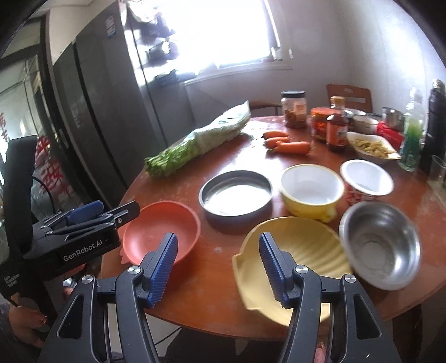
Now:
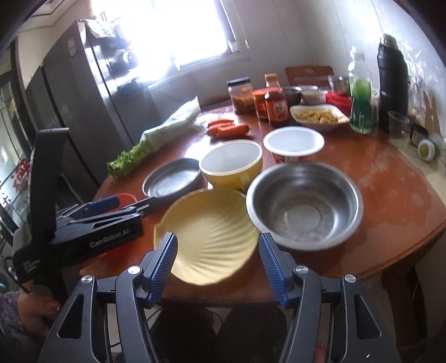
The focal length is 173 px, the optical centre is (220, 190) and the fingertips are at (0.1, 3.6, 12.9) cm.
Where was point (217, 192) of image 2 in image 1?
[302, 221]
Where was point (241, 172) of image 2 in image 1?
[329, 204]
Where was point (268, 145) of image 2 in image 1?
[347, 178]
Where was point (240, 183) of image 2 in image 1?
[325, 215]
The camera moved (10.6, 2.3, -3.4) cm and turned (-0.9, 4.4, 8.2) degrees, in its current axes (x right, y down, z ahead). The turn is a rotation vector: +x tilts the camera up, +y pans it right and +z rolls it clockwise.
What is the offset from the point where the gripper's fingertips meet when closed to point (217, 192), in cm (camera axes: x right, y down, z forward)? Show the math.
Same point in image 1: (302, 221)
Lens distortion: too large to triangulate
Depth ≈ 26.0 cm
Right of the camera = (x - centre x) · depth / focal length = (217 - 220) · 26.0 / 173 = -0.5 cm
Down from the camera = (y - centre y) · depth / focal length = (192 - 190) · 26.0 / 173 = 0.3 cm
From the fingertips = (right, down, depth) - fingertips = (-0.5, 0.3, 26.0) - (0.1, 3.6, 12.9) = (-0.6, -3.3, 13.1) cm
Between the fingers? no
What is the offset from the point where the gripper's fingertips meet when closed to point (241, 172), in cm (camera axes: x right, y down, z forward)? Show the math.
Same point in image 1: (329, 204)
Lens distortion: too large to triangulate
Depth ≈ 25.0 cm
Right of the camera = (x - centre x) · depth / focal length = (241 - 220) · 25.0 / 173 = 3.0 cm
Down from the camera = (y - centre y) · depth / focal length = (172 - 190) · 25.0 / 173 = -2.6 cm
From the fingertips = (right, down, depth) - fingertips = (3.0, -2.6, 25.0) - (0.1, 3.6, 12.9) = (2.9, -6.2, 12.1) cm
Between the fingers? no
